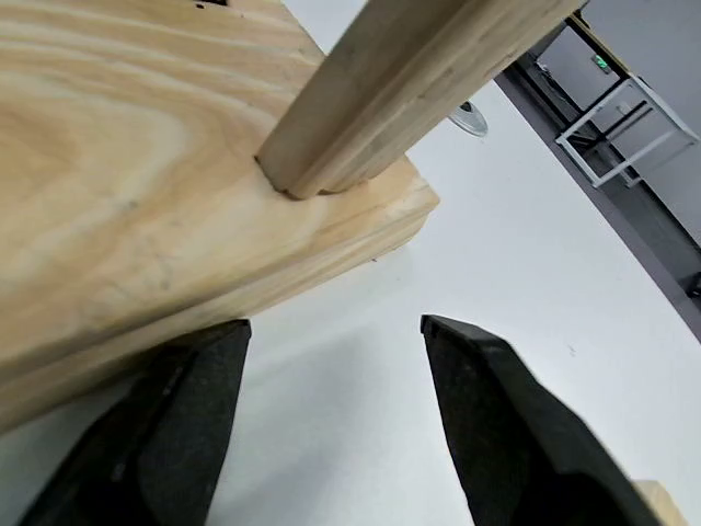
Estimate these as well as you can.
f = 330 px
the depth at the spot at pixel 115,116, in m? About 0.08 metres.
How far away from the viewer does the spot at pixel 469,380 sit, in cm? Maybe 7 centimetres.
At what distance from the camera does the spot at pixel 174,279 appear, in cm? I'd estimate 7 centimetres.
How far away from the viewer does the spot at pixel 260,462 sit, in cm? It's about 9 centimetres away.
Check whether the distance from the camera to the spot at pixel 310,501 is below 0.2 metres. yes
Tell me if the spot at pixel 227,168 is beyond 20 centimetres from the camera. no
